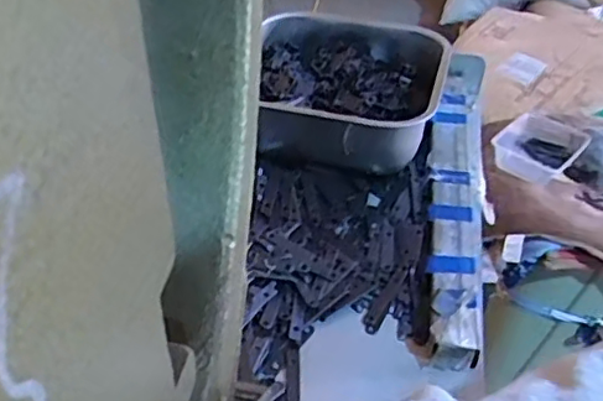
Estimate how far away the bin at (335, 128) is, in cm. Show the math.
Edge pixels: (261, 94), (441, 94)
Actual size ≈ 15.7 cm
Size in pixels = 441 - 261 = 180 px
Focal length ≈ 710 px
Depth = focal length · actual size / size in pixels = 710 · 15.7 / 180 = 61.9 cm
